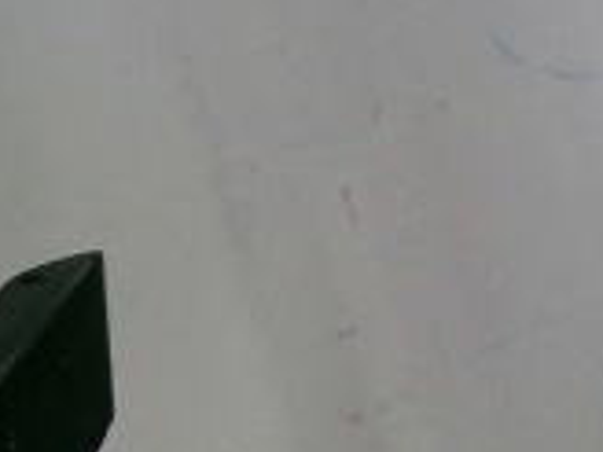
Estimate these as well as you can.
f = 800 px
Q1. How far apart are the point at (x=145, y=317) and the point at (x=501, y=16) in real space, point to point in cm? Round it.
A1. 15 cm

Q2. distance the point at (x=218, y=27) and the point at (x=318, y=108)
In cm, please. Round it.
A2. 4 cm

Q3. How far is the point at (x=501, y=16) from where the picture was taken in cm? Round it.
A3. 26 cm

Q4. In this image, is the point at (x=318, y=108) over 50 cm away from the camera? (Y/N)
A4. N

